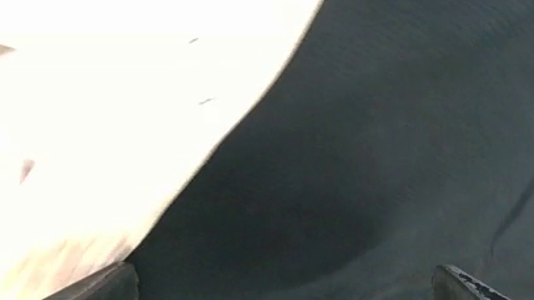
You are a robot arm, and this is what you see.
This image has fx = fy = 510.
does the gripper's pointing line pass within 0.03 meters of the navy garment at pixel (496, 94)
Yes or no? no
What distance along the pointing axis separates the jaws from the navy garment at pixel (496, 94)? 1.9 inches
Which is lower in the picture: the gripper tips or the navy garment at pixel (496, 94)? the gripper tips
